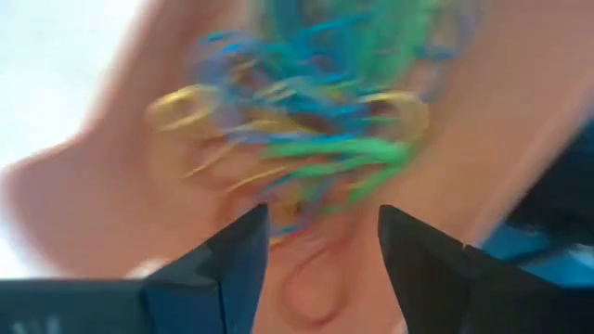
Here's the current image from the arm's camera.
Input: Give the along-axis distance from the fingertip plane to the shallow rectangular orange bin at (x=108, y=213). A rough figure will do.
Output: 2cm
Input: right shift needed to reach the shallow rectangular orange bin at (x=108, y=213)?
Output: no
